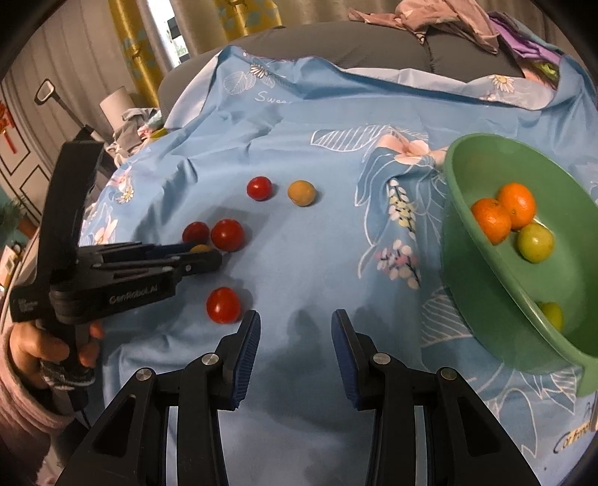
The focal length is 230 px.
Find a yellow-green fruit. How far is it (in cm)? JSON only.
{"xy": [302, 193], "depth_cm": 21.2}
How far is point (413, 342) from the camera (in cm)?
10.4
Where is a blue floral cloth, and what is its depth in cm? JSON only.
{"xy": [368, 137], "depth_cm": 23.3}
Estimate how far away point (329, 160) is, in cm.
24.9
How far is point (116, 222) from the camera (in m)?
0.297
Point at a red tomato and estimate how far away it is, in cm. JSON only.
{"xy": [223, 306], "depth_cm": 15.6}
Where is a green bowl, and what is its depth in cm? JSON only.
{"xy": [474, 168], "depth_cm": 14.8}
